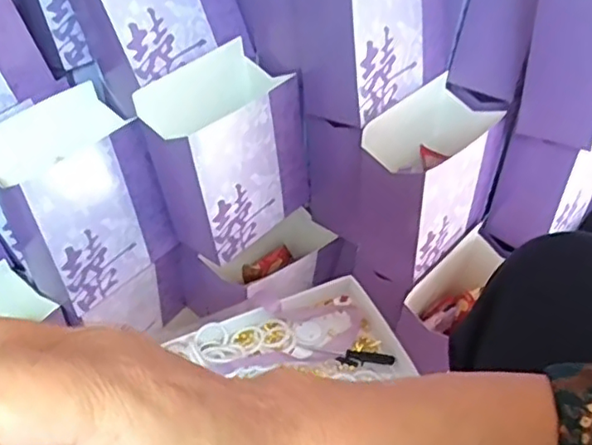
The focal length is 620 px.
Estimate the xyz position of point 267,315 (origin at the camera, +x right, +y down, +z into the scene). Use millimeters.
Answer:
(-27, 86, 582)

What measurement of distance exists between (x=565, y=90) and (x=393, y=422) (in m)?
0.330

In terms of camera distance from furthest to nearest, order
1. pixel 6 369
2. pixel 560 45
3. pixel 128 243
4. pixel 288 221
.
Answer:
pixel 288 221, pixel 128 243, pixel 560 45, pixel 6 369

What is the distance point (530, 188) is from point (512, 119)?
0.085 m

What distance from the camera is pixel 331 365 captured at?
574 mm

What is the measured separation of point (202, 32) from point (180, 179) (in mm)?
130

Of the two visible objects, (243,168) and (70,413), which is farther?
(243,168)

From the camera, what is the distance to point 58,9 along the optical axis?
0.529m

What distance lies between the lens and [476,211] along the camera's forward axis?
0.607 metres

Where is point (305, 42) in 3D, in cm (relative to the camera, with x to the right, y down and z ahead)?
(0.8, -15.1, 52.5)

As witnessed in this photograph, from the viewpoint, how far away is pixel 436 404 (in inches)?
9.32

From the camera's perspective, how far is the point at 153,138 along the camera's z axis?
21.39 inches

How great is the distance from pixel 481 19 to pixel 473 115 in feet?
0.270

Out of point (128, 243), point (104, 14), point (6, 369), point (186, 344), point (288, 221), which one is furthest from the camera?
point (288, 221)

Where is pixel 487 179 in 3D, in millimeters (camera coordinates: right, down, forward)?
(178, -40, 580)

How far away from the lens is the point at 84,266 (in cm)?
58.3

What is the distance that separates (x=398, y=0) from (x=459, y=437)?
13.82 inches

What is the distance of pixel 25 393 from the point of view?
135 millimetres

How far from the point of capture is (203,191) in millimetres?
557

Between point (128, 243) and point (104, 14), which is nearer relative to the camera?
point (104, 14)

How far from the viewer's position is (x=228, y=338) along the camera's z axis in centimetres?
57.8

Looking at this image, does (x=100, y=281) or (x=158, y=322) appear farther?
(x=158, y=322)

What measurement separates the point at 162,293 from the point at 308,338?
204mm
